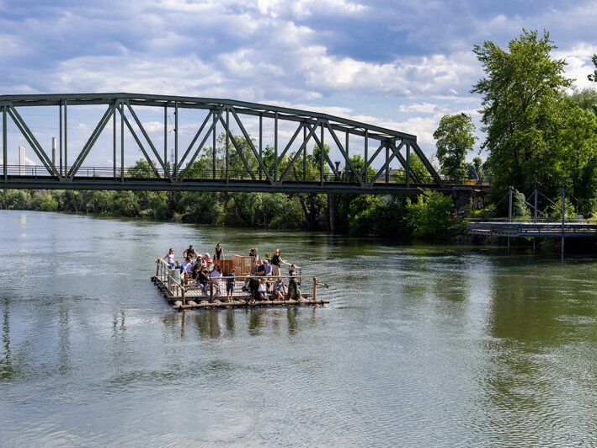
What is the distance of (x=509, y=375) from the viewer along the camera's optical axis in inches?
688

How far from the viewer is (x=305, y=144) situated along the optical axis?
64310 mm

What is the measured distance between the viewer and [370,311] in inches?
1061

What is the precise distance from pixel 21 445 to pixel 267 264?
647 inches

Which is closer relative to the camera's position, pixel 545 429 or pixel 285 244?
pixel 545 429

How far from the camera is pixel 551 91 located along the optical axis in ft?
212

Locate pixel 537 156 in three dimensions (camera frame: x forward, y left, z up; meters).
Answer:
(64.36, -21.72, 6.16)

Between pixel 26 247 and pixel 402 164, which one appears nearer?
pixel 26 247

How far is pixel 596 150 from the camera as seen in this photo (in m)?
64.8

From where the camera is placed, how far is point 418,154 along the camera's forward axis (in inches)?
2868

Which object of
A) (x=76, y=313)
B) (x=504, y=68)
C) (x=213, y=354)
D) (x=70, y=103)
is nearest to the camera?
(x=213, y=354)

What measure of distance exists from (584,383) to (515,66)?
2049 inches

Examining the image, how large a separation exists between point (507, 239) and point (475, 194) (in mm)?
10762

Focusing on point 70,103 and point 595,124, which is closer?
point 70,103

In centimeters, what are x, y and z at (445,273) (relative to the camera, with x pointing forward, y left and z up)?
(4082, -848, -283)

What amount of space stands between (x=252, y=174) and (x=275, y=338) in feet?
131

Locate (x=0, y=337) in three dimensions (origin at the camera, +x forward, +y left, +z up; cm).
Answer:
(2175, 910, -346)

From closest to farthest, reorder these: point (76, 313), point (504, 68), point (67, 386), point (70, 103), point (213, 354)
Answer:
point (67, 386)
point (213, 354)
point (76, 313)
point (70, 103)
point (504, 68)

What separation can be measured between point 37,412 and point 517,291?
23856mm

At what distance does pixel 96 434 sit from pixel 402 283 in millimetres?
24188

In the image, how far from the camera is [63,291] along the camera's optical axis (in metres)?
31.8

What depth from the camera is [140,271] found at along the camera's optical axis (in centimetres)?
4015

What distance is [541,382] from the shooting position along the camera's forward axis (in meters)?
16.8
